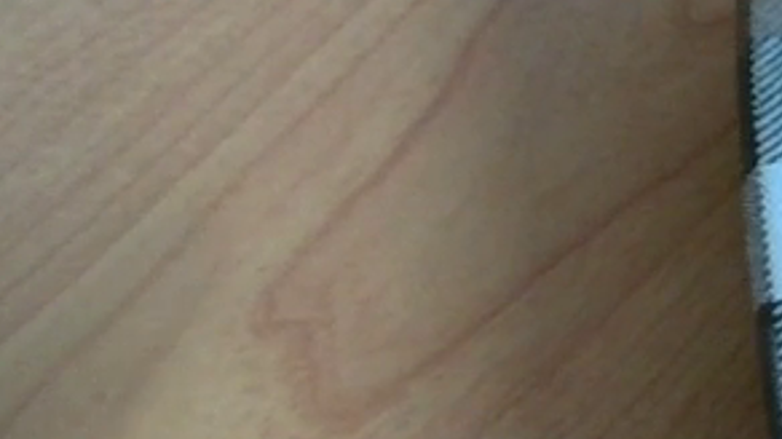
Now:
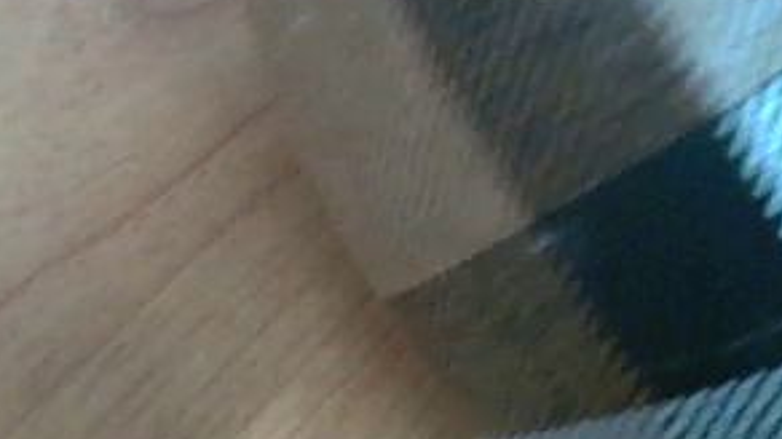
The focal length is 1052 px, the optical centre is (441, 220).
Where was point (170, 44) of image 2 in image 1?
[703, 46]
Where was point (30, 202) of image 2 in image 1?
[622, 151]
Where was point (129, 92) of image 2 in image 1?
[680, 79]
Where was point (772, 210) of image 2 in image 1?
moved
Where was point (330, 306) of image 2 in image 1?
out of view
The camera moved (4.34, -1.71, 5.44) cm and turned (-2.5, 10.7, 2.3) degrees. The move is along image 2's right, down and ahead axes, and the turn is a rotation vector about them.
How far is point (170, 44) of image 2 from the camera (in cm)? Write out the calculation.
In image 1: (703, 46)
Lens distortion: small
Without the rotation = (703, 46) rotated by (2.5, -10.7, -2.3) degrees = (495, -2)
Parallax in x = 495 − 170 = 325 px
Pixels from centre = 495 − 441 = 54 px
Depth = (focal length × move right − pixels from centre × move ahead) ÷ parallax = (1052 × 4.34 − 54 × 5.44) ÷ 325 = (4565.68 − 293.76) ÷ 325 = 4271.92 ÷ 325 = 13.1 cm
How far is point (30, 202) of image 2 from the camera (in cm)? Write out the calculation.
In image 1: (622, 151)
Lens distortion: small
Without the rotation = (622, 151) rotated by (2.5, -10.7, -2.3) degrees = (420, 103)
Parallax in x = 420 − 30 = 390 px
Pixels from centre = 420 − 441 = -21 px
Depth = (focal length × move right − pixels from centre × move ahead) ÷ parallax = (1052 × 4.34 − (-21) × 5.44) ÷ 390 = (4565.68 − (-114.24)) ÷ 390 = 4679.92 ÷ 390 = 12.0 cm
